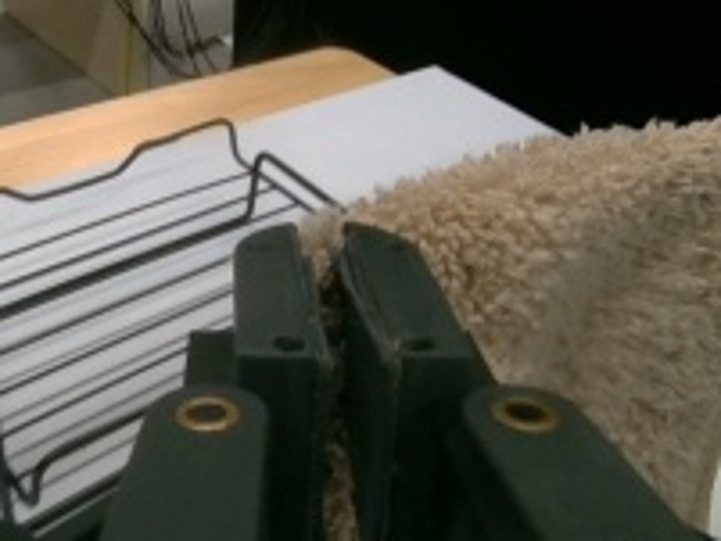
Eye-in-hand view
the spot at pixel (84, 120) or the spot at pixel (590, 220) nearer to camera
the spot at pixel (590, 220)
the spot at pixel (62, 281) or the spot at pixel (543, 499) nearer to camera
the spot at pixel (543, 499)
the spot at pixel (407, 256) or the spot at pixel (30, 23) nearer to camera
the spot at pixel (407, 256)
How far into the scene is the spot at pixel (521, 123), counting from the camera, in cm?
around 60.4 cm
